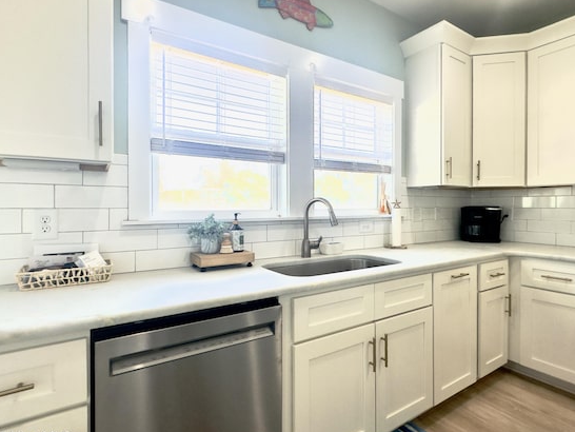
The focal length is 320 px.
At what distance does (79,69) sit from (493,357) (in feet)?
9.27

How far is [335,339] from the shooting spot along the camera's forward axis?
55.9 inches

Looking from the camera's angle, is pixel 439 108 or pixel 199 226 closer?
pixel 199 226

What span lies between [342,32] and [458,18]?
1137mm

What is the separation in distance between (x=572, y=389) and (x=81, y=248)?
117 inches

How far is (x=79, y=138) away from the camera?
116 centimetres

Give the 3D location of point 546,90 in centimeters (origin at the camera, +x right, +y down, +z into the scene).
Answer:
(193, -94, 226)

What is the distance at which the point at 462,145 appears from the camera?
2.39m

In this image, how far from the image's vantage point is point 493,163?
2424mm

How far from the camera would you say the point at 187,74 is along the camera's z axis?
169 cm

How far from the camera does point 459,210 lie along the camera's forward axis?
2919 mm

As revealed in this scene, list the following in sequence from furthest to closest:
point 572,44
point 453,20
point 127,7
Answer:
1. point 453,20
2. point 572,44
3. point 127,7

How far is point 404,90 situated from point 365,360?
2.08m

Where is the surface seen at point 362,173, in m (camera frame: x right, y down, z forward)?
(0.58, -0.33, 2.39)

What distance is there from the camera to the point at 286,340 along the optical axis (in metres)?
1.31

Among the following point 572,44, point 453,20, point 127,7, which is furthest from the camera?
point 453,20

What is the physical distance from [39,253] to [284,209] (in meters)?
1.20

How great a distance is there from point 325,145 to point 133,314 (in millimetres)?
1605

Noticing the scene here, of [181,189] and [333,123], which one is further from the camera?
[333,123]

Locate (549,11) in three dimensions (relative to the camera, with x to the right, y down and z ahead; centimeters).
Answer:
(205, -161, 236)

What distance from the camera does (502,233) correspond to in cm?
281

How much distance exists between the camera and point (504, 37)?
7.72 ft
